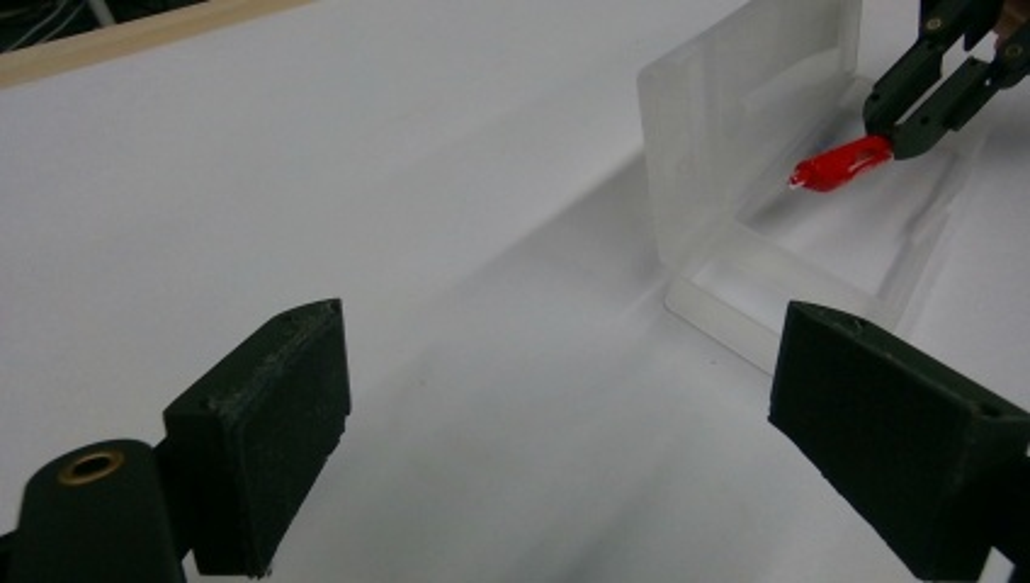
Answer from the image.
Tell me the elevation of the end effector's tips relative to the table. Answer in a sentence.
I'd estimate 7 centimeters.
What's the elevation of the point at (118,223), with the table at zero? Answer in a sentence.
It's 0 centimeters up.
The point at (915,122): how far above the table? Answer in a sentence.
Its height is 5 centimeters.
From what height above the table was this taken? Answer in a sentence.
The camera is at 16 centimeters.
